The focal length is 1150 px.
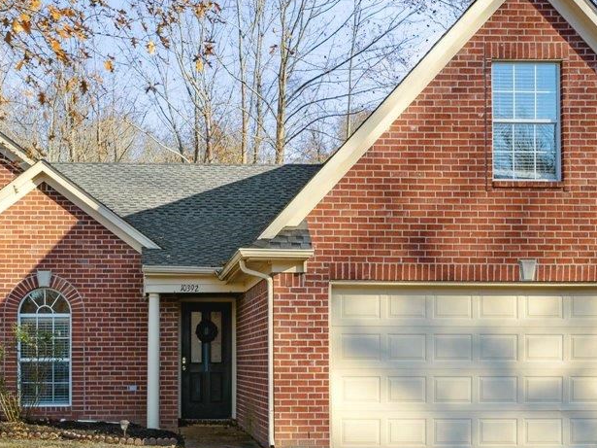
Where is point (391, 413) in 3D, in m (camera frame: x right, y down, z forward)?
(1.17, 2.39, 14.62)

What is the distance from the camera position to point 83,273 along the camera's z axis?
18.4 meters

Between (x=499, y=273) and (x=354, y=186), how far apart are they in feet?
6.99

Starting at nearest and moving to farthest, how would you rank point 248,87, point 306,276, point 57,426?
point 306,276
point 57,426
point 248,87

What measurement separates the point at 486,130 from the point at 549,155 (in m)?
0.90

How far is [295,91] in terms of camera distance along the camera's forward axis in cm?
3397

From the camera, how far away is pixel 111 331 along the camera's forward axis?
60.4 feet

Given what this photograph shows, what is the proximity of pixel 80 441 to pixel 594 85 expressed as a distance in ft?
27.7

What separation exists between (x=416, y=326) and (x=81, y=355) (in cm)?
623

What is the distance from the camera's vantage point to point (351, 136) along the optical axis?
47.3 ft

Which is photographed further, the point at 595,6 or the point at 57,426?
the point at 57,426

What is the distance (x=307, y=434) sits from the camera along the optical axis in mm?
14284

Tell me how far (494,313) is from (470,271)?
2.22 ft

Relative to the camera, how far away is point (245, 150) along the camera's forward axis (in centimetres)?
3419

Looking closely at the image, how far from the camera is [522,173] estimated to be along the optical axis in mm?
14861

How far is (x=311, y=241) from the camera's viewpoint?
1426cm

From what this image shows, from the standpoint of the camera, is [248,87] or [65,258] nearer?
[65,258]

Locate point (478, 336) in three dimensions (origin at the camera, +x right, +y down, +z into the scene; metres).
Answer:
(2.28, 1.43, 14.79)

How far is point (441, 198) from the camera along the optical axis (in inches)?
576

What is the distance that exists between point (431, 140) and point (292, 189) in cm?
701

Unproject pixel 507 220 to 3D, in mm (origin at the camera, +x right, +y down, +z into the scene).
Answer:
(2637, -50, 14722)

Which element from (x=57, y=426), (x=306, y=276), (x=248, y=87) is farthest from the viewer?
(x=248, y=87)

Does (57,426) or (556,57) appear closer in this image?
(556,57)
